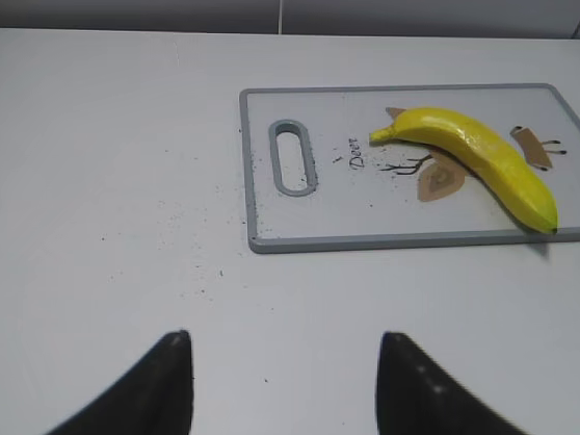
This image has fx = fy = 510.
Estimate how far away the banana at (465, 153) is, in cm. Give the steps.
Actual size ≈ 16.6 cm
Endpoints: (396, 117), (554, 200)
Size in the image = sqrt((554 - 396)^2 + (200 - 117)^2) = 178 px
Depth = focal length * actual size / size in the image = 510 * 16.6 / 178 = 47.6 cm
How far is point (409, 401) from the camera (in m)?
0.10
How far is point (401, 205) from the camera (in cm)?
46.4
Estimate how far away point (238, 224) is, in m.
0.45
